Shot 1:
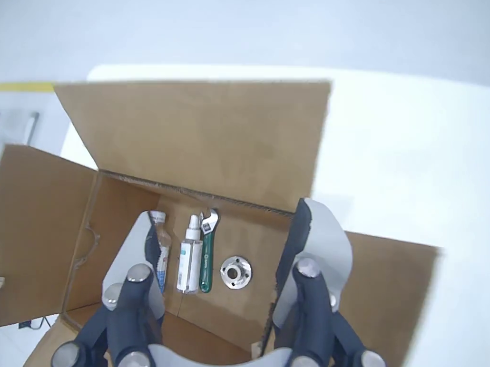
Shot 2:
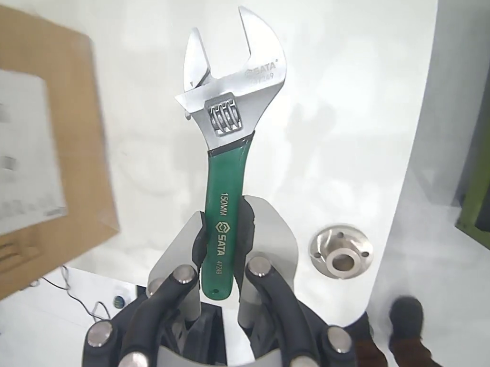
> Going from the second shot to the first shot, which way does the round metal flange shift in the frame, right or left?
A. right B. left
B
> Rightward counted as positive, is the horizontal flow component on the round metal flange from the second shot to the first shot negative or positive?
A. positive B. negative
B
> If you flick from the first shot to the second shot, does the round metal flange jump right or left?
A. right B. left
A
